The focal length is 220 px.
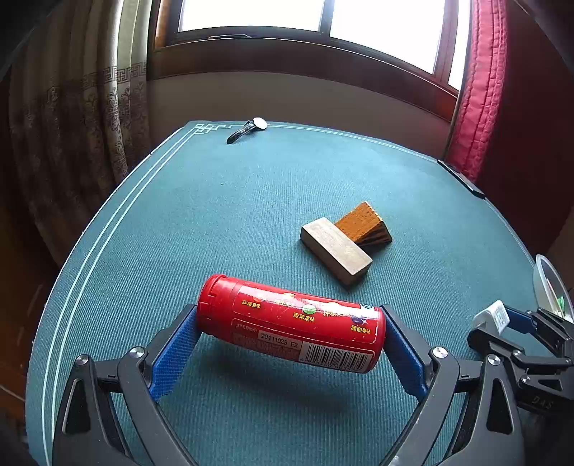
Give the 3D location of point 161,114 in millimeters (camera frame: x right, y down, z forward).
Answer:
(-402, -412, 534)

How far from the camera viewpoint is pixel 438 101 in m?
0.506

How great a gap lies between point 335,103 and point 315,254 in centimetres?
57.9

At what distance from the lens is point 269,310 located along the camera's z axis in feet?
0.319

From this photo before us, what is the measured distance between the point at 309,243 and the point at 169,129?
0.671m

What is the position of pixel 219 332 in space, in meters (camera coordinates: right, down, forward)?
(-0.034, 0.045, 0.100)

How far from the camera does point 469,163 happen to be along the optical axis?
0.461 meters

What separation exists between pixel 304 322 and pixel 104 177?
2.466 feet

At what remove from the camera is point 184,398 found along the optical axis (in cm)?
9.0

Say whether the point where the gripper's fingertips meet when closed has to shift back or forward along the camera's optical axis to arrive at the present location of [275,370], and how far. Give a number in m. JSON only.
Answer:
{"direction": "back", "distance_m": 0.020}

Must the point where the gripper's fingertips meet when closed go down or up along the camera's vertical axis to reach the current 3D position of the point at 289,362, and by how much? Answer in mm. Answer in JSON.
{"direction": "down", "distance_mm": 35}

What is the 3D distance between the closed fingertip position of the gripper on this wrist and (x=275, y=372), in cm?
4.4

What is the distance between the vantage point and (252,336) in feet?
0.313

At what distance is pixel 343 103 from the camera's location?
0.551 m

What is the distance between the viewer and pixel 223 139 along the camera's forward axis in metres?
0.343

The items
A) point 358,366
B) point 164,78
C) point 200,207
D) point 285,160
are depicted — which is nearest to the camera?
point 358,366

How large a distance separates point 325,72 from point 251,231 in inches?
23.01

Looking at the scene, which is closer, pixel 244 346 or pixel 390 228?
pixel 244 346

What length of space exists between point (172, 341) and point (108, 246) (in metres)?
0.143

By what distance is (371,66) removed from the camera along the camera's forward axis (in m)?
0.464

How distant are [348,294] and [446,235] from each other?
6.97 inches

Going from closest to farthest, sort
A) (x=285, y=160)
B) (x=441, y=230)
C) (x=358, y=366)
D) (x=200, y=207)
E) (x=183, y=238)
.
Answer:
(x=358, y=366) → (x=183, y=238) → (x=200, y=207) → (x=441, y=230) → (x=285, y=160)

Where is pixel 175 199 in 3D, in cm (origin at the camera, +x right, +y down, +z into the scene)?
(-11.8, -4.6, 20.9)

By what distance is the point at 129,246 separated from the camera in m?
0.158

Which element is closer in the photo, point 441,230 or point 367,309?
point 367,309

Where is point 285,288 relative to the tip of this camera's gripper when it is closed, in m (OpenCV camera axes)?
(-0.002, -0.004, 0.021)

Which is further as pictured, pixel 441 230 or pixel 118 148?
pixel 118 148
